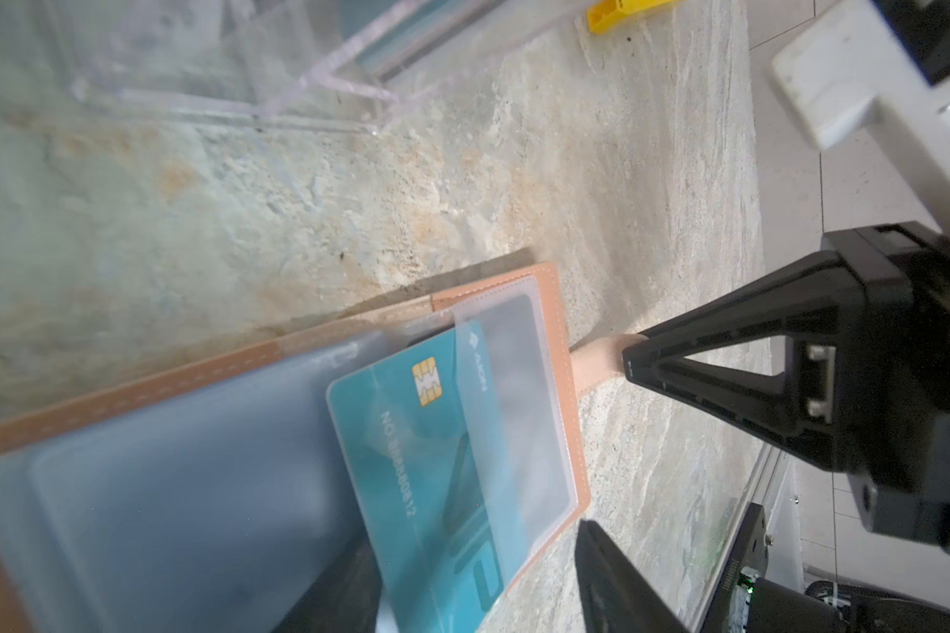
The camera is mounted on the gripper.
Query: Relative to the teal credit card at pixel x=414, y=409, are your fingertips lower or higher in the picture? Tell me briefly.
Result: The fingertips are lower in the picture.
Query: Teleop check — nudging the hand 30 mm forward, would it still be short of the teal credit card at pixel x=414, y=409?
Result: Nope.
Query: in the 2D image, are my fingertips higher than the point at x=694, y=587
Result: Yep.
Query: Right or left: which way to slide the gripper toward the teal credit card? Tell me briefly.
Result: The answer is left.
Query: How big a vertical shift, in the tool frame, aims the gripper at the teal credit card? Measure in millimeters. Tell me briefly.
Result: Around 26 mm up, I think.
